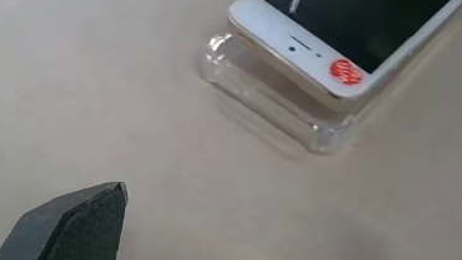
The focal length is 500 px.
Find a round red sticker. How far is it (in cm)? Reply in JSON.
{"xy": [346, 71], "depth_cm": 16.1}
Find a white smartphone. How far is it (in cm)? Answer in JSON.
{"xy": [342, 20], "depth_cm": 17.4}
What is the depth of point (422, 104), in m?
0.175
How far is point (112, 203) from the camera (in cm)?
9.2
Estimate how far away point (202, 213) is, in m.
0.140
